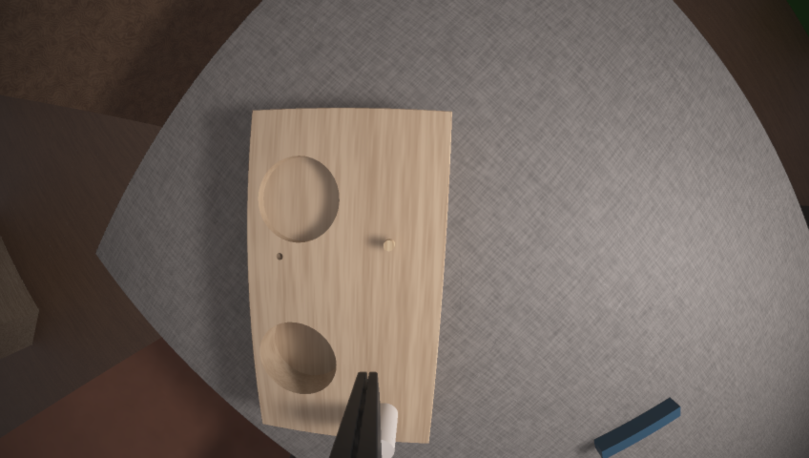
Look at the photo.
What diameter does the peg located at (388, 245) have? 0.6cm
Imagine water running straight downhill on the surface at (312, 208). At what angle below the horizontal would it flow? 0°
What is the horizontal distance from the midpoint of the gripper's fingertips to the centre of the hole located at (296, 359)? 7.3cm
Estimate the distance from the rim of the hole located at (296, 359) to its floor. 2.8cm
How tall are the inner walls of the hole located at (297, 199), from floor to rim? 0.8cm
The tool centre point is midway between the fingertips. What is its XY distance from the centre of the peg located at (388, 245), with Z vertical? 3.6cm
